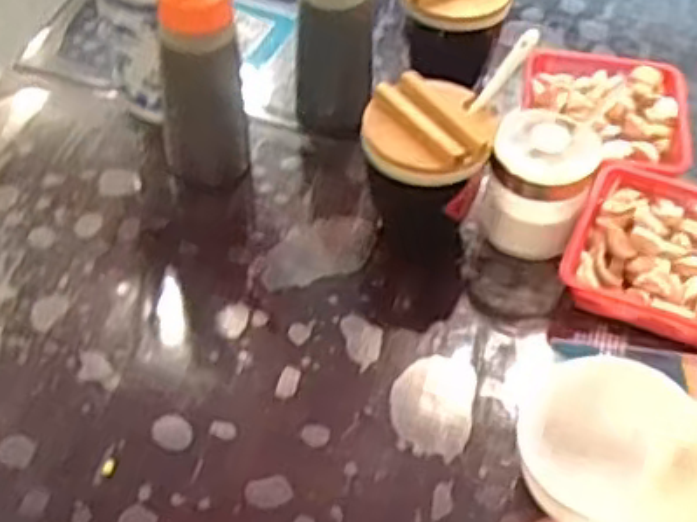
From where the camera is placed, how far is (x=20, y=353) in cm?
65.6

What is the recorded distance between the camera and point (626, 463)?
1.965 feet

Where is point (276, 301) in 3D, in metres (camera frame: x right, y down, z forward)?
(-0.050, 0.028, 0.691)

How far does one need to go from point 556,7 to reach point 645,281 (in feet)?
1.046

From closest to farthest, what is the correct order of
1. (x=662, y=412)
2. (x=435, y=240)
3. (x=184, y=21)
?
(x=662, y=412) < (x=184, y=21) < (x=435, y=240)

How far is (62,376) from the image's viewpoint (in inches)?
25.47

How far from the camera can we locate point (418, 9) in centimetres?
77.4

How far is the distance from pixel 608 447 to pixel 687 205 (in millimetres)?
211

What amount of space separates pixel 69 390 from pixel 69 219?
0.150 metres

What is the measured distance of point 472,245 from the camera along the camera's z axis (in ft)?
2.415

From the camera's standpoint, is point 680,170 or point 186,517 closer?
point 186,517

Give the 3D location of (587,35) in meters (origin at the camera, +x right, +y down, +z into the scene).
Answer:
(0.217, -0.204, 0.888)

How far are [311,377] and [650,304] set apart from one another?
0.238 m

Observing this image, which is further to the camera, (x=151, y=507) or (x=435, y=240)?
(x=435, y=240)

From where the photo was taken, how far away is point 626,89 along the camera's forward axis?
31.08 inches

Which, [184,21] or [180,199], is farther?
[180,199]

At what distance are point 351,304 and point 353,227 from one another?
66 millimetres

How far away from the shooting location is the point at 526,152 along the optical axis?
66.8 cm

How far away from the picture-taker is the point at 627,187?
0.717 meters

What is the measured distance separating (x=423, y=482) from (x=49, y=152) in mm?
385

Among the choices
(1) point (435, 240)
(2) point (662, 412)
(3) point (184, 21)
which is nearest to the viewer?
(2) point (662, 412)

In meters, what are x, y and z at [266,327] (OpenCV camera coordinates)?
(-0.056, 0.045, 0.680)

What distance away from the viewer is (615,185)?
71.7 centimetres
